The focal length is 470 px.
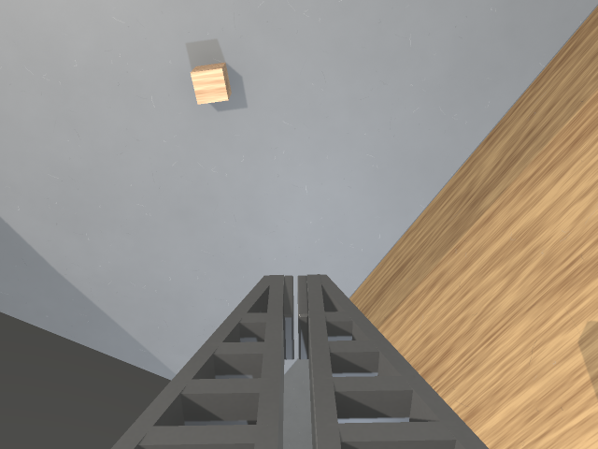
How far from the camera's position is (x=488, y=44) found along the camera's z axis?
1.289ft

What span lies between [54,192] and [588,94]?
24.05 inches

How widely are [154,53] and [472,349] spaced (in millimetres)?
452

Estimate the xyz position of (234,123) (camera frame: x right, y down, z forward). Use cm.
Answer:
(-5.7, -9.1, 42.0)

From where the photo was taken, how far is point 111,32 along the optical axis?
1.250 ft

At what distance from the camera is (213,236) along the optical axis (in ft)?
1.560

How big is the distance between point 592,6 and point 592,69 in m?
0.242

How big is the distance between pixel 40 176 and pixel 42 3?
0.499 feet

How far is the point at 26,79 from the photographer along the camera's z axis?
39.7 cm

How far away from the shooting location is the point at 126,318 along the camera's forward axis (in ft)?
1.719

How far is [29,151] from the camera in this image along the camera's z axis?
0.428m

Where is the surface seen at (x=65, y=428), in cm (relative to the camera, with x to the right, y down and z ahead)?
(-29.4, 25.8, 59.3)

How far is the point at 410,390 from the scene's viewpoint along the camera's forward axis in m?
0.081

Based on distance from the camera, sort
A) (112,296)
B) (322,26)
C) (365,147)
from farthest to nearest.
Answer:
(112,296) > (365,147) > (322,26)

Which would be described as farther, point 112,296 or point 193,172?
point 112,296

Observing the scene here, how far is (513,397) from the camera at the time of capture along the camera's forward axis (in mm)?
460
